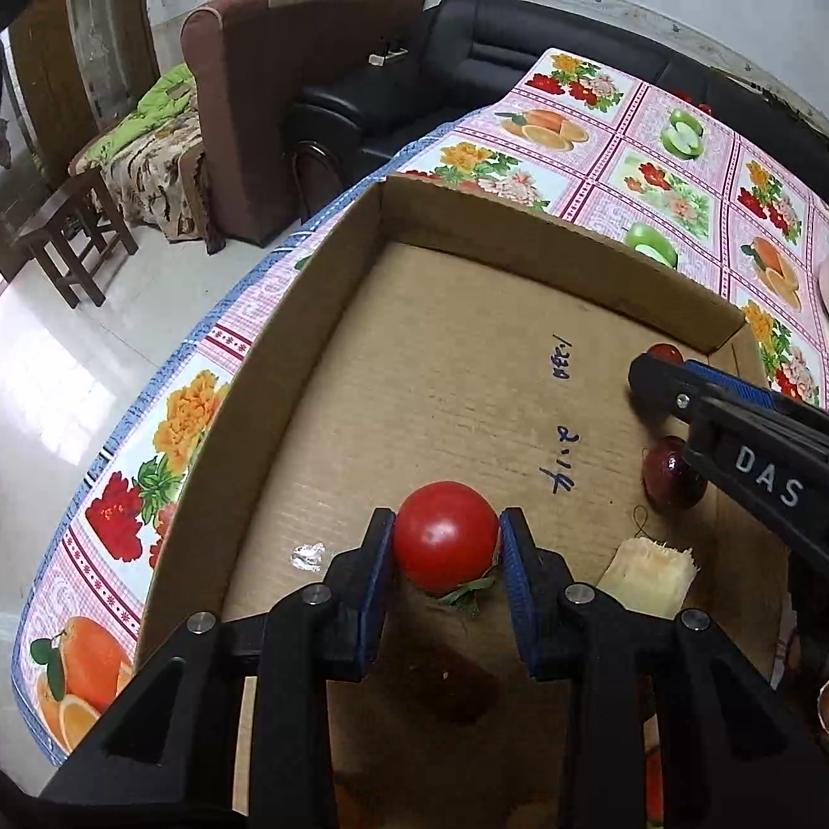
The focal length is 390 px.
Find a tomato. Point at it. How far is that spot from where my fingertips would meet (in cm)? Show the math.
Where the fingertips would meet: at (445, 520), depth ~ 13.1 cm
Tomato: at (446, 534), depth ~ 10.3 cm
Forward = object depth - fingertip depth = 10.3 - 13.1 = -2.8 cm
Right of the fingertips ~ 0.0 cm
Down from the fingertips ~ -0.4 cm
Straight-line distance = sqrt(forward**2 + right**2 + down**2) = sqrt((-2.8)**2 + 0.0**2 + (-0.4)**2) = 2.8 cm
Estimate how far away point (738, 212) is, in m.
0.27
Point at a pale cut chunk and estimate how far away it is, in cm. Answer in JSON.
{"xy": [647, 577], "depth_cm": 10.6}
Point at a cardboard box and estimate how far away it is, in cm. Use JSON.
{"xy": [530, 215], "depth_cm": 15.7}
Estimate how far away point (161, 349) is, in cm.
102.2
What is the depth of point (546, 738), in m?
0.10
